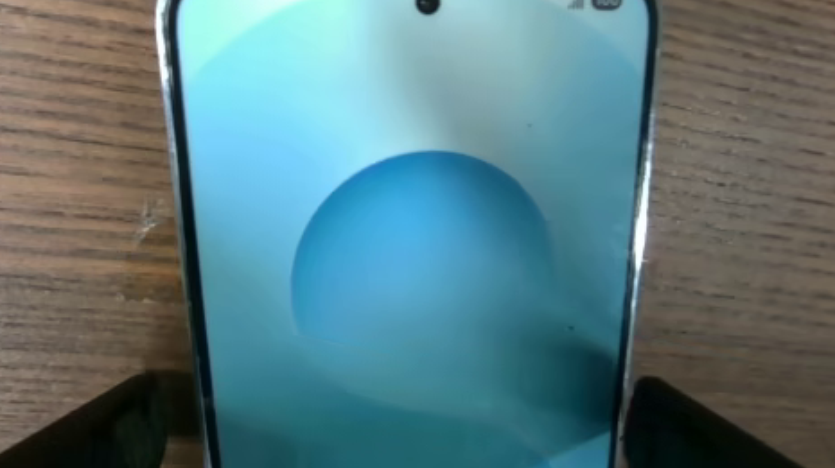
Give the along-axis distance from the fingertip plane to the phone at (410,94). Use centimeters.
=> 0.5 centimeters
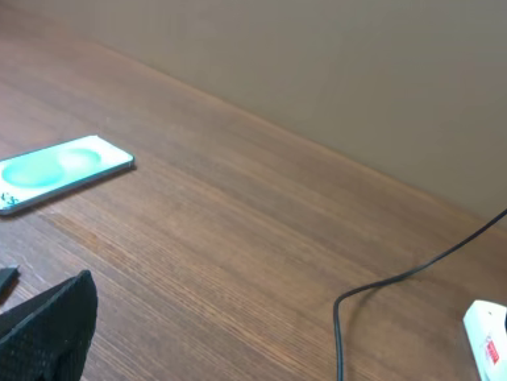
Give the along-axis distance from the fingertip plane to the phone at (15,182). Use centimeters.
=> 25.1 centimeters
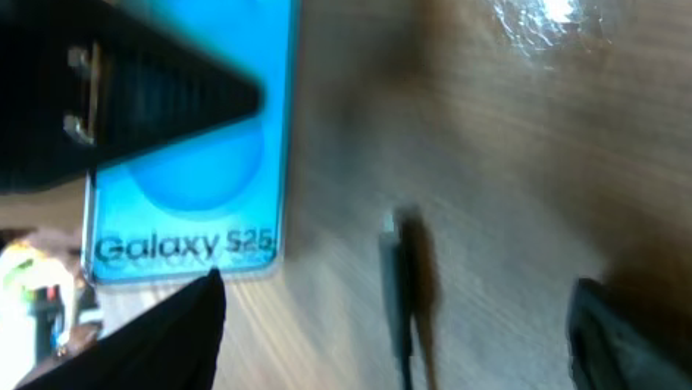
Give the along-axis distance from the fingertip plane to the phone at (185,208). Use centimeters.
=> 7.5 centimeters
